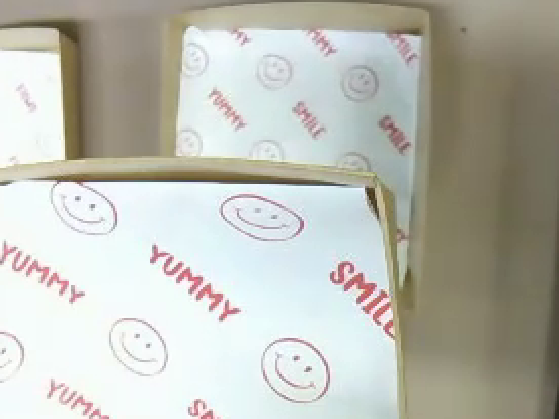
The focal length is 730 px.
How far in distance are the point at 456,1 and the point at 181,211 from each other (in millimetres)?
233

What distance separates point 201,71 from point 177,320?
235 mm

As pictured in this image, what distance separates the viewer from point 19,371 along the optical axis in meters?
0.194

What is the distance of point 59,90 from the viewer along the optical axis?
1.333 ft

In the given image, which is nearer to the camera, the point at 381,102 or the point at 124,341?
the point at 124,341

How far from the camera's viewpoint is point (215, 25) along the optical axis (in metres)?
0.377

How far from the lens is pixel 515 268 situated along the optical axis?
0.354m

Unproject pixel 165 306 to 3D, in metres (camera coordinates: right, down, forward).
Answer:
(-0.027, 0.022, 0.170)

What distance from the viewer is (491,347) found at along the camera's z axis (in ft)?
1.199

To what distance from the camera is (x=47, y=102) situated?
0.419 meters

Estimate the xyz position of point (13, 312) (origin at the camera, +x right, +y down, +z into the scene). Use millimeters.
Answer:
(-72, 26, 188)

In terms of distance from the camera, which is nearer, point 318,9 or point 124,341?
point 124,341

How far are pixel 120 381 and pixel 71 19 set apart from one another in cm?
28.3

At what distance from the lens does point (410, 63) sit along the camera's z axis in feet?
1.155

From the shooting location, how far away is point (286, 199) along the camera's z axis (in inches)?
5.98

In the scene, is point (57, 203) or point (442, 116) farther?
point (442, 116)

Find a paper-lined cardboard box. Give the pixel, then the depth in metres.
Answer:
[158, 377], 0.178 metres
